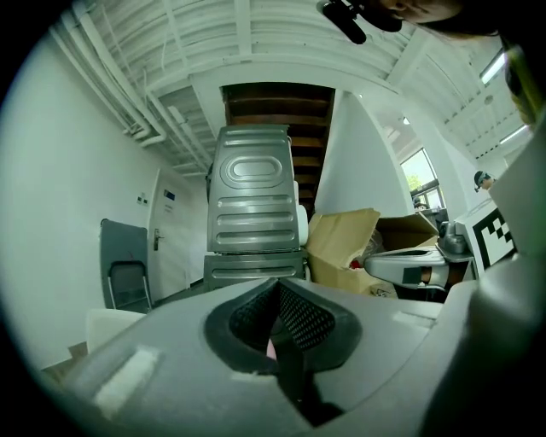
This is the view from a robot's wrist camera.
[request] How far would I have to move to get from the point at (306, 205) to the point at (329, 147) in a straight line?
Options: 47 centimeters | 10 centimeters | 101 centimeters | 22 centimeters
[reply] 101 centimeters
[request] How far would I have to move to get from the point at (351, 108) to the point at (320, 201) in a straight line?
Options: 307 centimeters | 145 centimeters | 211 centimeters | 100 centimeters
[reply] 145 centimeters
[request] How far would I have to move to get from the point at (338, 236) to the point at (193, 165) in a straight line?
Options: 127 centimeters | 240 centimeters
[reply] 240 centimeters
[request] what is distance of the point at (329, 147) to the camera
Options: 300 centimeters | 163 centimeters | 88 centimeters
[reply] 163 centimeters
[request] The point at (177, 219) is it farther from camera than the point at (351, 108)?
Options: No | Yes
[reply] Yes
